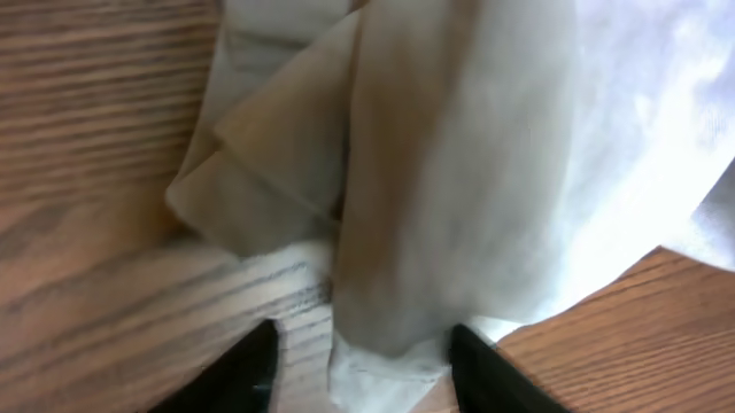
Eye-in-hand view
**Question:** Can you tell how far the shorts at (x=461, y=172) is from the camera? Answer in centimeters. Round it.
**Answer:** I'd say 9 cm.

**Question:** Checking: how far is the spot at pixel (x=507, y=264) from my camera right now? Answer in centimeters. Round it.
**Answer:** Looks like 10 cm.

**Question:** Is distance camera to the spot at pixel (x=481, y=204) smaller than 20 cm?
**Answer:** yes

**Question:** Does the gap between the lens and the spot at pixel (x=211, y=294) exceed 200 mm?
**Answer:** no

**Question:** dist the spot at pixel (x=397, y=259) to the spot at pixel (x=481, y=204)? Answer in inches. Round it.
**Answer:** roughly 1 in

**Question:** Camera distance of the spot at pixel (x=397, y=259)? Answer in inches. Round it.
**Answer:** It's roughly 4 in from the lens.

